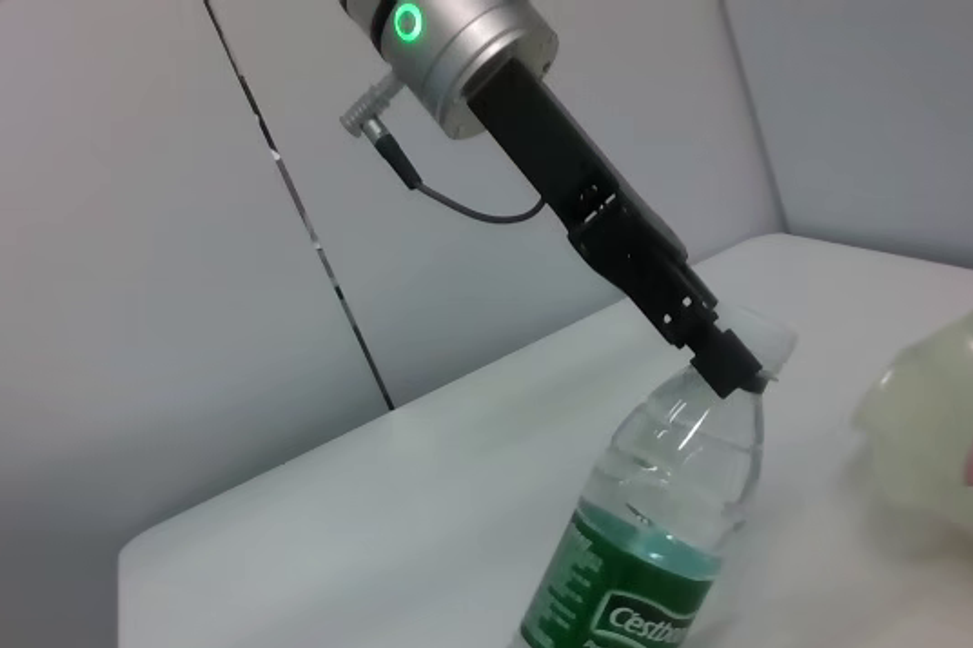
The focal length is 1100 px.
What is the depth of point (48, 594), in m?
0.865
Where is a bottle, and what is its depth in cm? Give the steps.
Position in the image: (659, 518)
Edge pixels: (567, 528), (705, 593)
Span in the image = √((705 − 567)² + (593 − 528)²) = 153 px
Real span ≈ 5.8 cm
Depth = focal length × real span / span in the image = 1100 × 5.8 / 153 = 41.7 cm
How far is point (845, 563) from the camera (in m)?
0.488
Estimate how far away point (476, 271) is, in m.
0.898
